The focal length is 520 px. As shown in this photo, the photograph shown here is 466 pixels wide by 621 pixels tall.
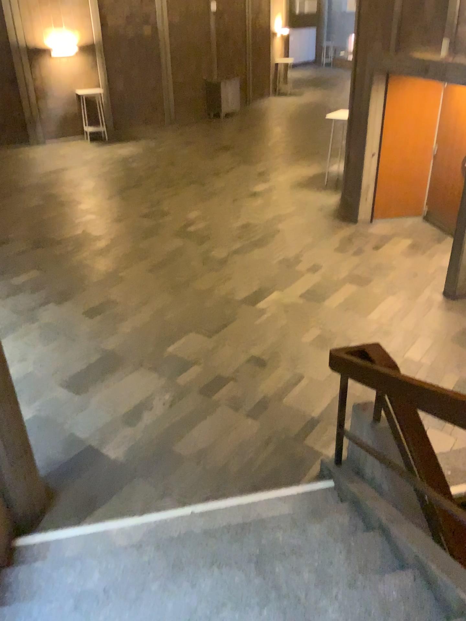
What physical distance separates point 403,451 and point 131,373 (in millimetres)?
2475

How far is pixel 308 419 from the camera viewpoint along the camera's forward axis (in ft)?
13.2

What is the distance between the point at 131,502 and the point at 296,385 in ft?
5.61

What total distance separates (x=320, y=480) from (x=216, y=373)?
1.48 m

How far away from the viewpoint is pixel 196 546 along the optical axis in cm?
272

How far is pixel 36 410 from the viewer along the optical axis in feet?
13.6

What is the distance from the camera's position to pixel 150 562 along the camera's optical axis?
2596mm

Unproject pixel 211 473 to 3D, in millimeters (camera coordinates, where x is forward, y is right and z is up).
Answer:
(3547, -143, -1164)

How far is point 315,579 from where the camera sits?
7.56ft

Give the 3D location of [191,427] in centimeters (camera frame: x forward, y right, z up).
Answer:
(396, -31, -95)

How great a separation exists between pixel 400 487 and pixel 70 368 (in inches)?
117

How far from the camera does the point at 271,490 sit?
338 centimetres

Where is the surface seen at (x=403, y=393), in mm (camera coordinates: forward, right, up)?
(2238, 741, -387)

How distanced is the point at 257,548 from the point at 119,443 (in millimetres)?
1540

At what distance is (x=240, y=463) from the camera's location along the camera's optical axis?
142 inches

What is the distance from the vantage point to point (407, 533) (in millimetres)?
2457

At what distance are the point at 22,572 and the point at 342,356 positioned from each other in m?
2.10

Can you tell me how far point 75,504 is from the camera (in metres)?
3.27
